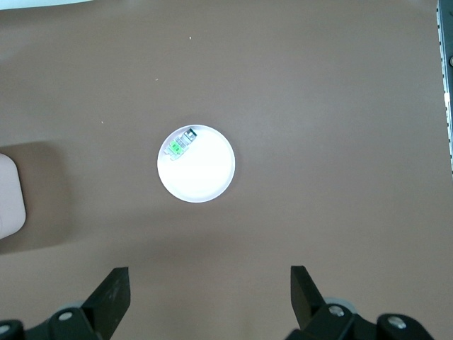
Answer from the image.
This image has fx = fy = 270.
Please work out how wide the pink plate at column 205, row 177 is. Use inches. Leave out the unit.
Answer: 7
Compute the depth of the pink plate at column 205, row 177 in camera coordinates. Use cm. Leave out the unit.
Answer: 66
